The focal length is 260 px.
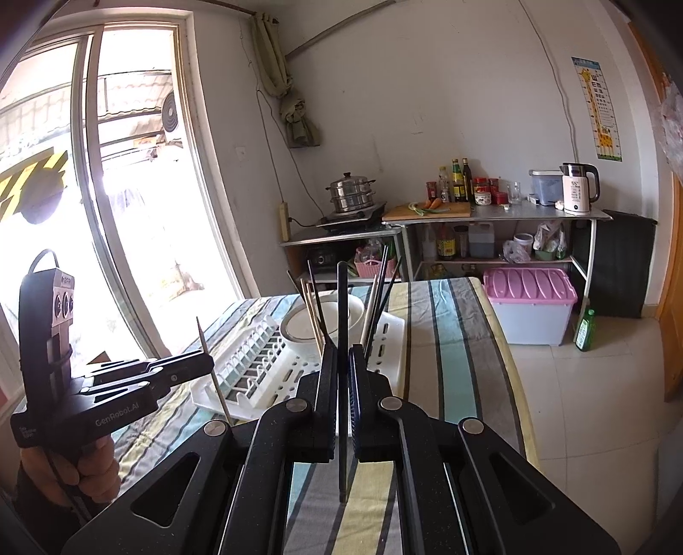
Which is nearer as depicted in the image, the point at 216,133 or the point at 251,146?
the point at 216,133

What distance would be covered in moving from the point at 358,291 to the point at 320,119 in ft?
4.835

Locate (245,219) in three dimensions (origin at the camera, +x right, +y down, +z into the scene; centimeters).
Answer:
(-51.2, -36.6, 133.3)

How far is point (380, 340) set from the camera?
474 millimetres

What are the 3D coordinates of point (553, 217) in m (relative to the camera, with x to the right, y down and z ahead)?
(0.952, -0.308, 0.855)

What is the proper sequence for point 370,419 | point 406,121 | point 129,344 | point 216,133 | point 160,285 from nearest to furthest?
1. point 370,419
2. point 129,344
3. point 216,133
4. point 406,121
5. point 160,285

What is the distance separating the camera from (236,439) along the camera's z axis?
65 mm

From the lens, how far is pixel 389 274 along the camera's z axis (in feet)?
4.481

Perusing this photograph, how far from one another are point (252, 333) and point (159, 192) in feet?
9.195

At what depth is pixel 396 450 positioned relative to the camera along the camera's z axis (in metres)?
0.065

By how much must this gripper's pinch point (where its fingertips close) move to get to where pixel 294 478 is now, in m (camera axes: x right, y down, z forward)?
(-0.057, 0.202, 0.131)

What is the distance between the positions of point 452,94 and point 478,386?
160.5 centimetres

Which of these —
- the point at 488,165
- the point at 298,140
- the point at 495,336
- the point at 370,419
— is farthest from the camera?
the point at 298,140

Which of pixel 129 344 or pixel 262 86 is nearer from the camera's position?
pixel 129 344

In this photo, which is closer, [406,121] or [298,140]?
[406,121]

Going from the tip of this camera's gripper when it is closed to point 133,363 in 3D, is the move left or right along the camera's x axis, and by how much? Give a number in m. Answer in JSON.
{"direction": "left", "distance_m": 0.172}

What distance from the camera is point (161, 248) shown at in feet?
8.560

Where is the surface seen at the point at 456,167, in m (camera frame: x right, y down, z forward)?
(0.686, -0.698, 1.316)

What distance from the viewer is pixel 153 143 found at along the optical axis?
2189mm

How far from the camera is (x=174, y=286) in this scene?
126.94 inches

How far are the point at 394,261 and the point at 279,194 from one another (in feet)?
2.658

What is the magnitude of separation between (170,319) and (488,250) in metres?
3.178

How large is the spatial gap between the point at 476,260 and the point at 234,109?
1.657 meters

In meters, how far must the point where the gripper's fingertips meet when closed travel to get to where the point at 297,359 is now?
0.379

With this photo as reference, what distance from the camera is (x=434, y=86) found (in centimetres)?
117.0

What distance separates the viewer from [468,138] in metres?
1.237

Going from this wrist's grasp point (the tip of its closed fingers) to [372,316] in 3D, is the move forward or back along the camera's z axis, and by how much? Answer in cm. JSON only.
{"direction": "forward", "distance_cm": 20.3}
